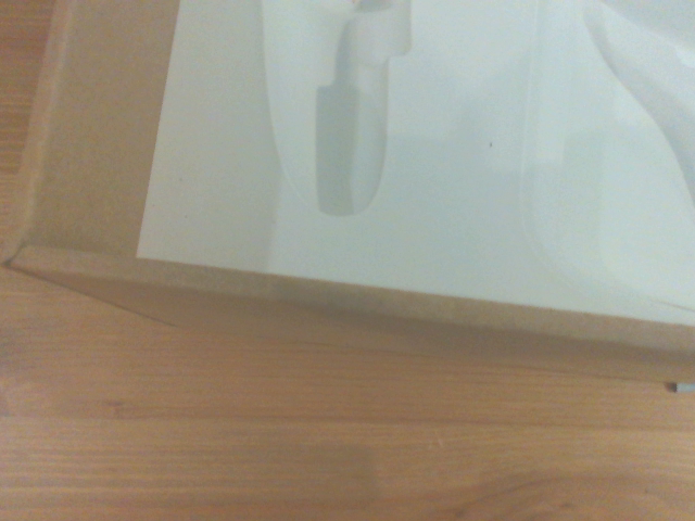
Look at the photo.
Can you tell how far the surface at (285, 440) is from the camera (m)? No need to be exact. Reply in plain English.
From the lens, the surface at (285, 440) is about 0.23 meters away.
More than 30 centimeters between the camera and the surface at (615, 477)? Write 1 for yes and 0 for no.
0
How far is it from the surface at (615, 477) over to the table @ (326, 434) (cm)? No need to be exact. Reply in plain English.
In the real scene, the surface at (615, 477) and the table @ (326, 434) are separated by 10 centimeters, point to point.
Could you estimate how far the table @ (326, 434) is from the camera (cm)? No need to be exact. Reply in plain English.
The camera sees the table @ (326, 434) at a depth of 23 centimeters.
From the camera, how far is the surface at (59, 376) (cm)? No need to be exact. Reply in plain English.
Measured from the camera, the surface at (59, 376) is 24 centimeters away.
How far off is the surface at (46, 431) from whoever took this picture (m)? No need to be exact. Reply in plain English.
The surface at (46, 431) lies at roughly 0.24 meters from the camera.
